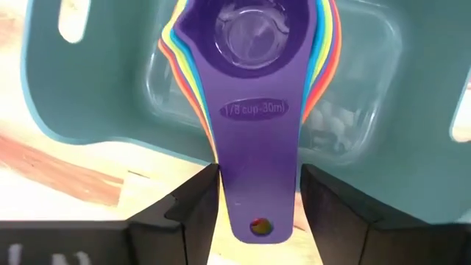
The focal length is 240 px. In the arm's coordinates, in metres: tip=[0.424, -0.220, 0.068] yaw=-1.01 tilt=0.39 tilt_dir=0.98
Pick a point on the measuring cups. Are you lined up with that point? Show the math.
Measuring cups: pixel (253, 54)
Where the gripper would land: (261, 174)
Offset right in the image ~ 0.000 m
Offset up in the image ~ 0.045 m
Image right, in the arm's axes = (cos(yaw), sin(yaw)) = (cos(-1.01), sin(-1.01)) = (0.532, -0.847)
Image up, in the arm's axes = (-sin(yaw), cos(yaw)) = (0.847, 0.532)
Move = offset right * image right + offset up * image up = 0.000 * (0.532, -0.847) + 0.045 * (0.847, 0.532) = (0.038, 0.024) m
New position = tip + move = (0.424, -0.220) + (0.038, 0.024) = (0.462, -0.196) m
Length of the move = sqrt(0.038**2 + 0.024**2) = 0.045 m
Lined up (within 0.02 m)? 0.045 >= 0.02, so no
